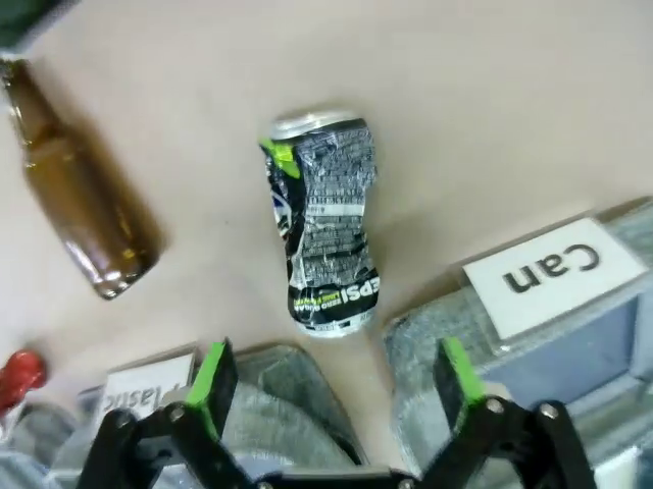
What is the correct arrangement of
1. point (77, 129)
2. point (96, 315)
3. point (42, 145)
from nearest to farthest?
point (42, 145), point (77, 129), point (96, 315)

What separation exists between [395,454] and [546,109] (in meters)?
0.346

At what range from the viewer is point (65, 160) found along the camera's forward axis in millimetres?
201

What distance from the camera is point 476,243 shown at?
0.247 metres

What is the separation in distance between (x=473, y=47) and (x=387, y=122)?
78 millimetres

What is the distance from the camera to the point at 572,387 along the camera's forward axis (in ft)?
0.964

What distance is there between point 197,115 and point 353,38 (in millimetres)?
112

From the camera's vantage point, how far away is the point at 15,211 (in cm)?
25.0

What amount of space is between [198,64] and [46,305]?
10.74 inches

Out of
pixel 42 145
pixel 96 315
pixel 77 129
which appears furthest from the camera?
pixel 96 315

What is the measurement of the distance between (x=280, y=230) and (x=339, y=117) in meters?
0.079

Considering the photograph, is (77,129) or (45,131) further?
(77,129)

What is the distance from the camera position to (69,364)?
1.038 feet

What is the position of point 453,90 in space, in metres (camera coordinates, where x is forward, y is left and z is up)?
(0.208, -0.080, 0.103)

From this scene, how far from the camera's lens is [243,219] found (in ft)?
0.811

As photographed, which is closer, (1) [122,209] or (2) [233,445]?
(2) [233,445]

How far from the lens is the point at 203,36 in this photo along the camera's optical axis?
0.656ft

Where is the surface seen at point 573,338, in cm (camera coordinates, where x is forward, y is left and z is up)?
(27.0, -22.0, -7.7)

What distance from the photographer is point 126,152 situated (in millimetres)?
230

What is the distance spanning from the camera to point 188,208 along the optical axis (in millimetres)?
246

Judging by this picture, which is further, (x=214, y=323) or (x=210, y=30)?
(x=214, y=323)

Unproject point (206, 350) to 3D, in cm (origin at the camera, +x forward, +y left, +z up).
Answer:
(29.5, 10.2, -8.4)

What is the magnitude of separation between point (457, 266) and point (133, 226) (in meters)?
0.236
